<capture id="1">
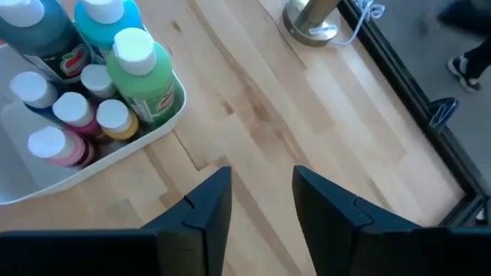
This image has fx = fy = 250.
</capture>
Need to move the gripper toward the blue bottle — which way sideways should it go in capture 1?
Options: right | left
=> left
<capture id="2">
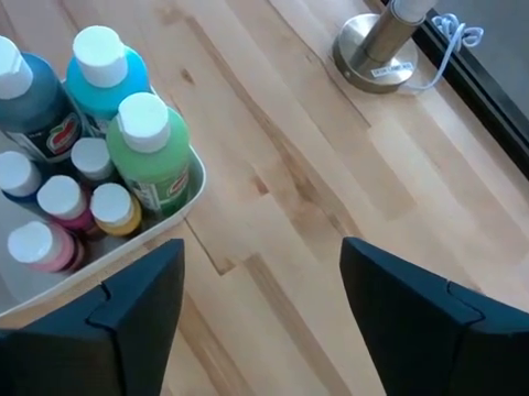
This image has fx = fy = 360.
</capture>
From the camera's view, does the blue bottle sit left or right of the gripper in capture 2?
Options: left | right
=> left
